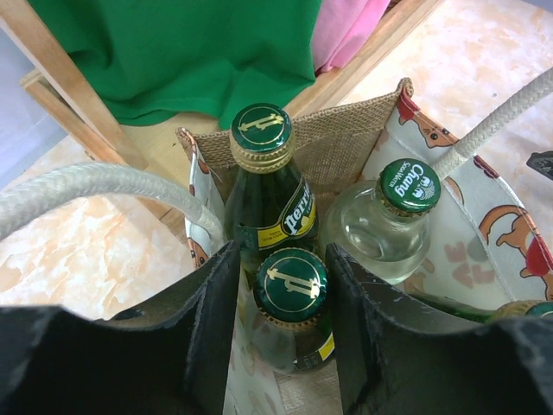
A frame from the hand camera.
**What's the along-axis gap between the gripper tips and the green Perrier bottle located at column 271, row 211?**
3.2cm

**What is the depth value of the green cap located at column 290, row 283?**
11.2cm

